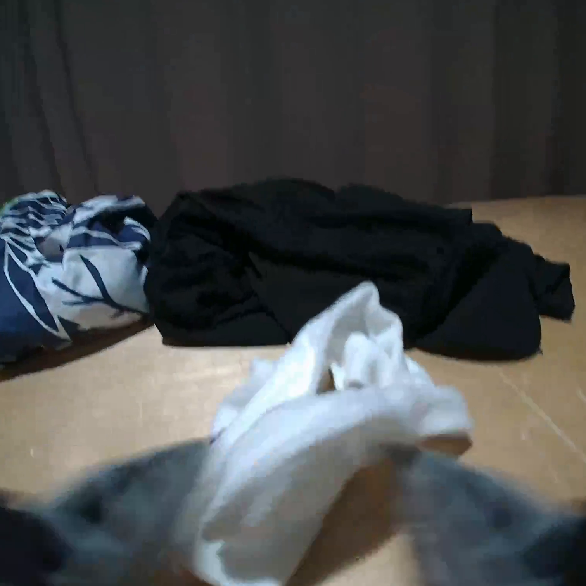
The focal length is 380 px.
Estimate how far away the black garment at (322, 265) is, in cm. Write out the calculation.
Actual size ~ 28.6 cm
Opposite edges: (149, 258), (568, 276)
Apparent size = sqrt((568 - 149)**2 + (276 - 258)**2) = 419 px
Depth = focal length * actual size / apparent size = 380 * 28.6 / 419 = 25.9 cm
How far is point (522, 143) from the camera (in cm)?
97.1
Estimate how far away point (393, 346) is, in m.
0.15
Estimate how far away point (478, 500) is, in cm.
7.8
